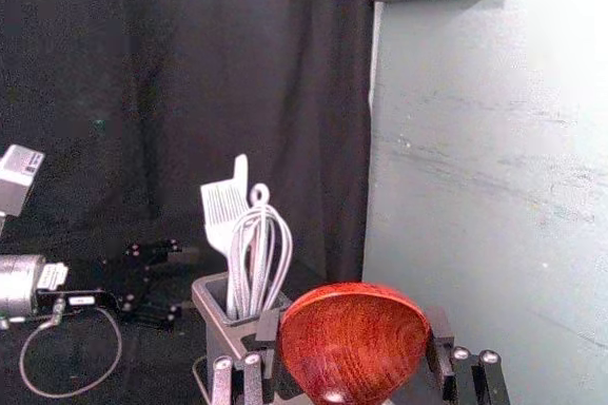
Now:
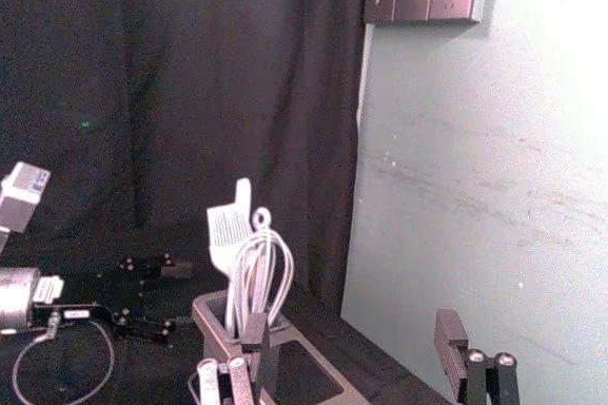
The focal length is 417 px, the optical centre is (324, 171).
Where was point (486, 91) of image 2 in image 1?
[501, 63]
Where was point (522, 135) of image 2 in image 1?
[541, 107]
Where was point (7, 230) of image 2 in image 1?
[3, 214]
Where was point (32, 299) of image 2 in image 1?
[36, 285]
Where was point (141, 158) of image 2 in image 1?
[152, 149]
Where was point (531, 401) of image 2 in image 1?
[559, 386]
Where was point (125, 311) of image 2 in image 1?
[130, 297]
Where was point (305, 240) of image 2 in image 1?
[321, 227]
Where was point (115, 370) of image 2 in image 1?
[123, 357]
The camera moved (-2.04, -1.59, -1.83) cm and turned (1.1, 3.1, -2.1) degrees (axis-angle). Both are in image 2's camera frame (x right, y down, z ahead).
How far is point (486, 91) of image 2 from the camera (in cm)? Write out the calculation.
Match in image 1: (501, 63)
Lens distortion: small
Without the rotation = (501, 63) rotated by (-1.1, -3.1, 2.1) degrees = (478, 80)
Parallax in y = 80 - 91 = -11 px
Pixels from centre = 80 - 171 = -91 px
Depth = (focal length × move down - pixels from centre × move ahead) / parallax = (417 × (-1.59) - (-91) × (-1.83)) / (-11) = (-663.03 - 166.53) / (-11) = -829.56 / (-11) = 75.4 cm
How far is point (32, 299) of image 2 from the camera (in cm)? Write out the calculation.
Match in image 1: (36, 285)
Lens distortion: small
Without the rotation = (36, 285) rotated by (-1.1, -3.1, 2.1) degrees = (-5, 287)
Parallax in x = -5 - 32 = -37 px
Pixels from centre = -5 - 324 = -329 px
Depth = (focal length × move right - pixels from centre × move ahead) / parallax = (417 × (-2.04) - (-329) × (-1.83)) / (-37) = (-850.68 - 602.07) / (-37) = -1452.75 / (-37) = 39.3 cm
